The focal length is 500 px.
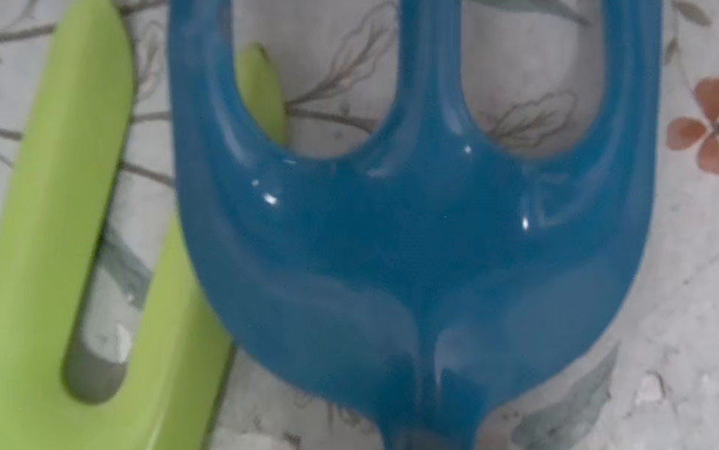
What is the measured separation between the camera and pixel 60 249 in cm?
9.0

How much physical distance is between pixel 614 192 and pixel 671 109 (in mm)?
17

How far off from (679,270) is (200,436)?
0.09m

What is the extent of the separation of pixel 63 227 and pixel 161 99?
25 mm

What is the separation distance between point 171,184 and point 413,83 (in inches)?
1.71

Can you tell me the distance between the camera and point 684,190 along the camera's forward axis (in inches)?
2.95

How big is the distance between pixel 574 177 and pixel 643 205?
1.3 centimetres

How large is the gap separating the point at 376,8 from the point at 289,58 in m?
0.02

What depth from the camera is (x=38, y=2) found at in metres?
0.09

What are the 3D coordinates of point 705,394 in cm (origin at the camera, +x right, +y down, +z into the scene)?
(6.1, 2.8, 8.0)

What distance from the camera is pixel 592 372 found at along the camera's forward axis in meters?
0.08

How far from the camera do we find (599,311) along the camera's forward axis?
0.250 feet

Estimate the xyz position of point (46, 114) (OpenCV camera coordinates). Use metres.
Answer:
(-0.047, -0.016, 0.087)

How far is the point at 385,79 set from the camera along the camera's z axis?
0.264 feet

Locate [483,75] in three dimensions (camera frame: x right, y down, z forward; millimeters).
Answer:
(20, -22, 78)

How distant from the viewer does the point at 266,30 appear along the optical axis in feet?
0.27

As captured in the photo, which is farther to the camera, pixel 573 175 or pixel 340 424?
pixel 340 424

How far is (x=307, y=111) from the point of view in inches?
3.29

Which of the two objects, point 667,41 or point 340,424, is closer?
point 667,41

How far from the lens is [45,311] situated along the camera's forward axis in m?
0.09
